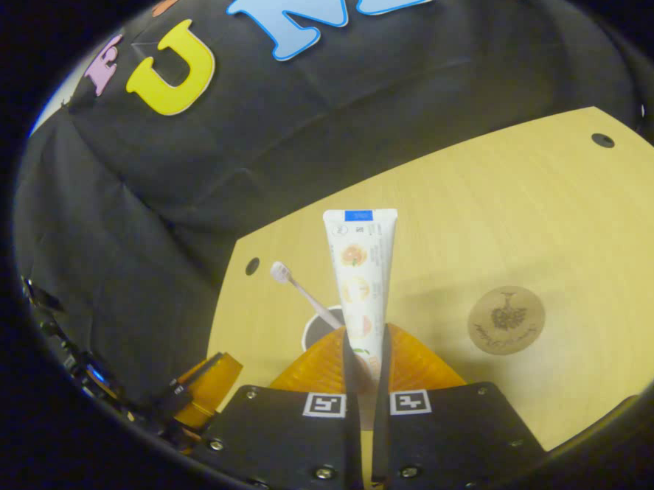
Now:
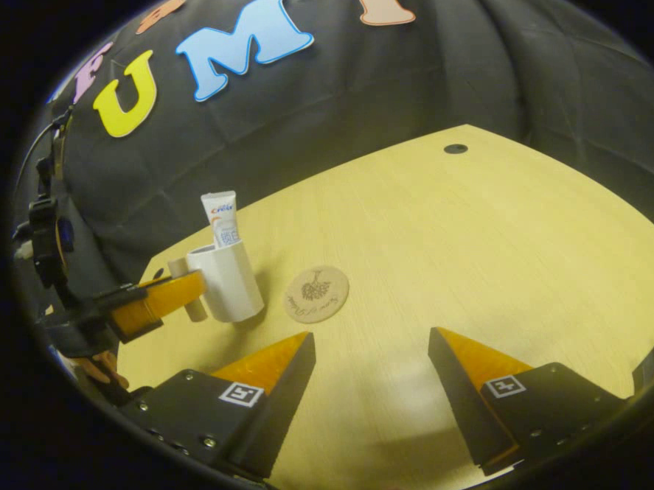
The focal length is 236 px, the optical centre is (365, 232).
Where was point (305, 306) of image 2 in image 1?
[499, 337]
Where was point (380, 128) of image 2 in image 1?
[518, 101]
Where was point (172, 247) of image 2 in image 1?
[264, 227]
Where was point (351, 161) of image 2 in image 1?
[487, 134]
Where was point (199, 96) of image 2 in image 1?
[280, 54]
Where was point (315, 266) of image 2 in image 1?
[502, 285]
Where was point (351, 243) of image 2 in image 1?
[537, 257]
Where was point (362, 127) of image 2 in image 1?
[500, 97]
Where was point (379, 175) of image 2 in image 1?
[535, 163]
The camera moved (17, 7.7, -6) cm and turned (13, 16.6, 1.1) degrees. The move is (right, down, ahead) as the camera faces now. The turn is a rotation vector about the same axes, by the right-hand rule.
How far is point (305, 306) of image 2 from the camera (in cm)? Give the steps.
In image 1: (499, 337)
Lens distortion: too large to triangulate
Depth by eye ≈ 27.5 cm
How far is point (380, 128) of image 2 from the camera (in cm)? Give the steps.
In image 1: (518, 101)
Lens distortion: too large to triangulate
Depth by eye ≈ 57.8 cm
